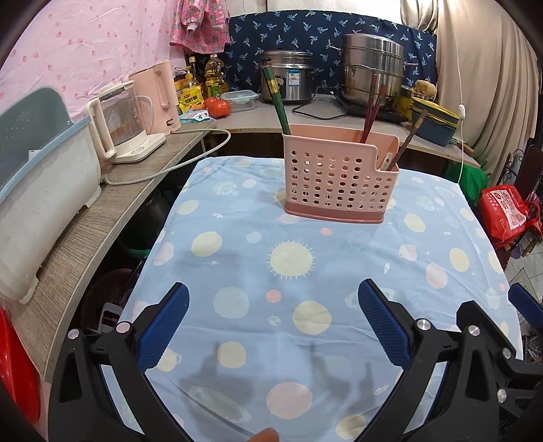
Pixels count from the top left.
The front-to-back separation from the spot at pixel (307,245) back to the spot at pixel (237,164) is 0.193m.
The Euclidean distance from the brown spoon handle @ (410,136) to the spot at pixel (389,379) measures 0.353m.
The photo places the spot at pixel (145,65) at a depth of 0.626m.
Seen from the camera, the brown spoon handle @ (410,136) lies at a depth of 0.267m.
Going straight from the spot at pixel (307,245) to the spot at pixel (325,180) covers 0.105m.
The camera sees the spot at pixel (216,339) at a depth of 0.220m.
